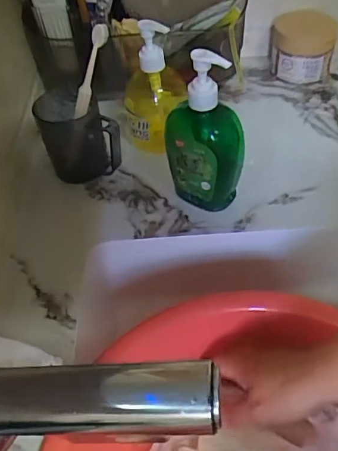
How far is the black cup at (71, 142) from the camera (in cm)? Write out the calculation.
Opposite edges: (68, 91), (68, 183)
Real size ≈ 11.8 cm
Size in pixels = 183 - 91 = 92 px
Focal length ≈ 450 px
Distance from the camera = focal length * real size / size in pixels = 450 * 11.8 / 92 = 57.7 cm
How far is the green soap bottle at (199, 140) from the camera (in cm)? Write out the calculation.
Opposite edges: (205, 48), (205, 210)
Real size ≈ 17.7 cm
Size in pixels = 210 - 48 = 162 px
Distance from the camera = focal length * real size / size in pixels = 450 * 17.7 / 162 = 49.2 cm
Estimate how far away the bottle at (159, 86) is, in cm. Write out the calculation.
Opposite edges: (168, 27), (145, 151)
Real size ≈ 16.7 cm
Size in pixels = sqrt((168 - 145)^2 + (151 - 27)^2) = 126 px
Distance from the camera = focal length * real size / size in pixels = 450 * 16.7 / 126 = 59.6 cm
